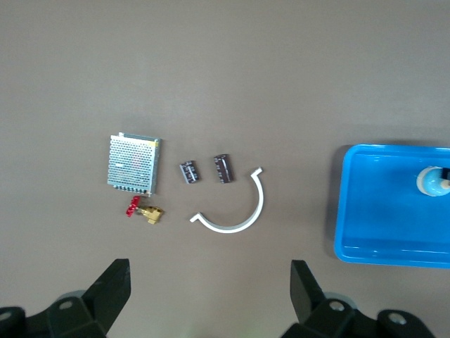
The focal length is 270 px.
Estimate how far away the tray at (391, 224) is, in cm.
59.5
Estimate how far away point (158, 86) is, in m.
0.603
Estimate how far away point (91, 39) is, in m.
0.596
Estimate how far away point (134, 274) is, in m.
0.674
